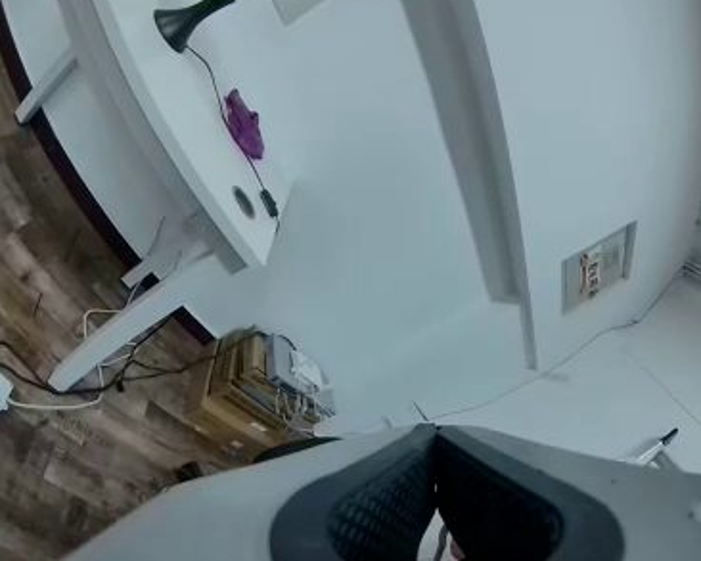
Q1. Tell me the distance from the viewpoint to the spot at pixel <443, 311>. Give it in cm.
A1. 133.5cm

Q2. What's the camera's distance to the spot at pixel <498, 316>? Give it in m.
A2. 1.385m

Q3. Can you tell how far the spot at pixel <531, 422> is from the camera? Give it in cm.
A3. 140.1cm

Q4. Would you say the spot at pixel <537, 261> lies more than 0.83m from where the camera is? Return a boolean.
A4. true

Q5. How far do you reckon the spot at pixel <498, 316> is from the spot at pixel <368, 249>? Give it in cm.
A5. 81.2cm

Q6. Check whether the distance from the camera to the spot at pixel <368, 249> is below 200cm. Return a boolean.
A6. true

